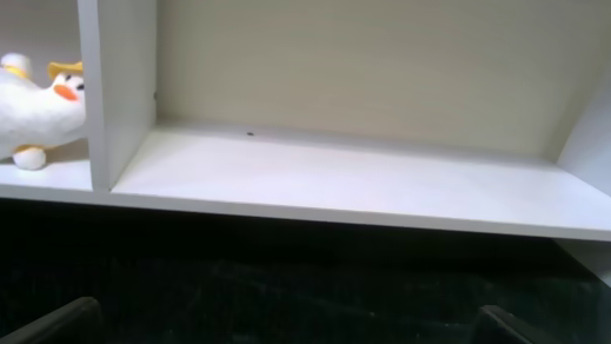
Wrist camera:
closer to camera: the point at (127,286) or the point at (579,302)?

the point at (127,286)

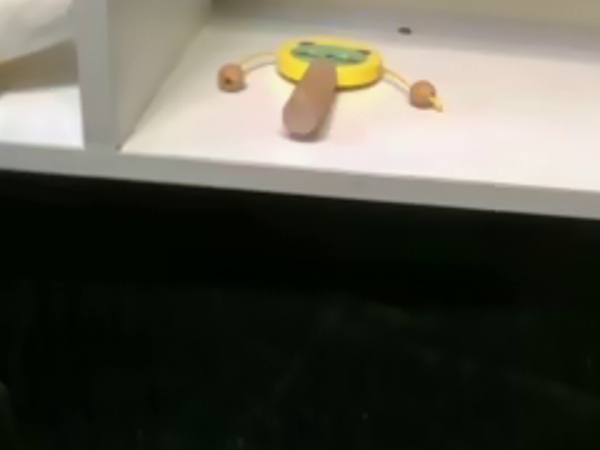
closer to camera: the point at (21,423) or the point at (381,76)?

the point at (21,423)

